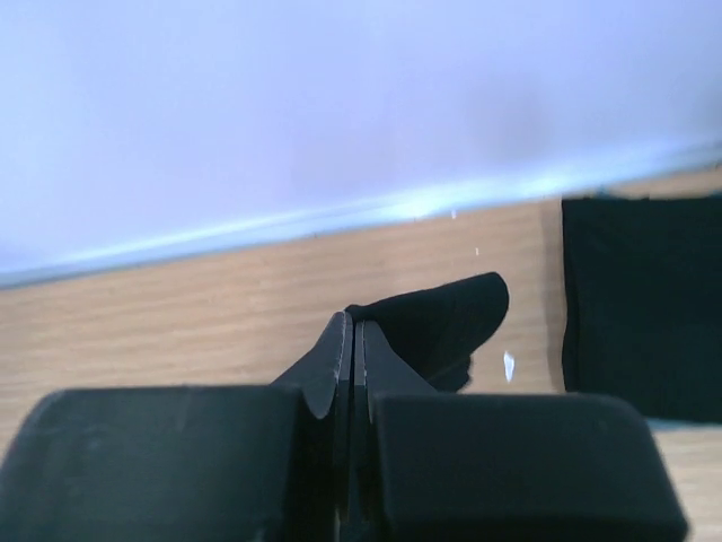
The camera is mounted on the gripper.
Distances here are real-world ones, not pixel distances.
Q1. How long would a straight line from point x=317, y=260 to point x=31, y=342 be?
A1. 45.2cm

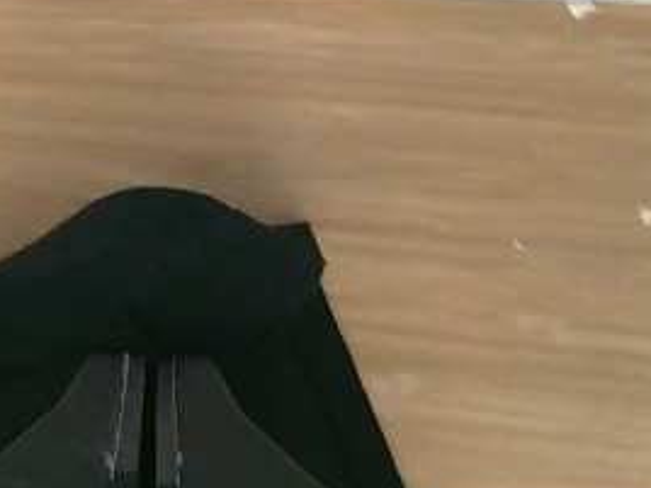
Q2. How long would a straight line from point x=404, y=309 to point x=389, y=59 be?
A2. 6.5cm

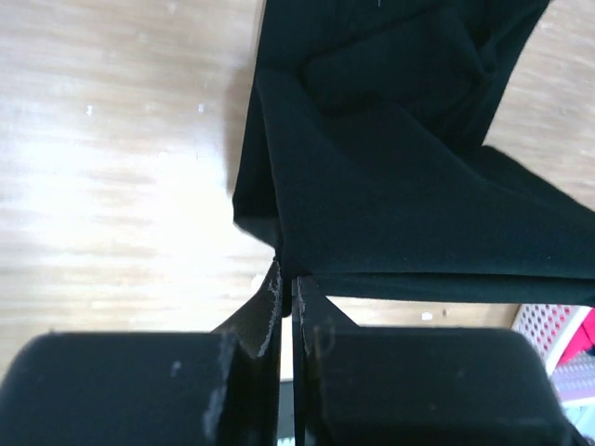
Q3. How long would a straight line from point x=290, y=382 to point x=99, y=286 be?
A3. 31.6cm

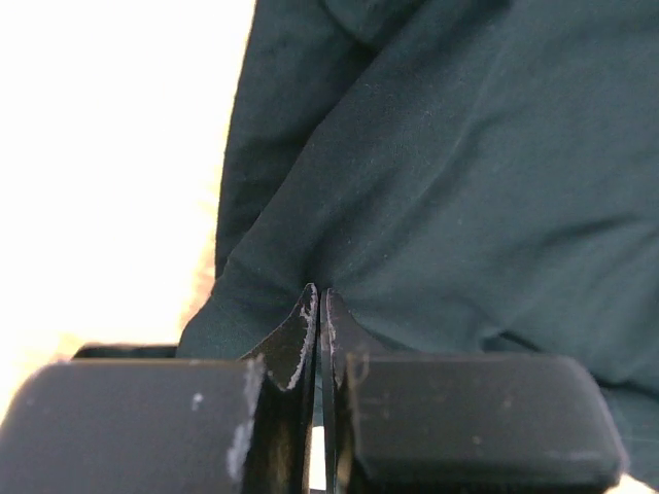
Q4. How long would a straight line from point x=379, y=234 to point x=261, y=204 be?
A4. 5.1cm

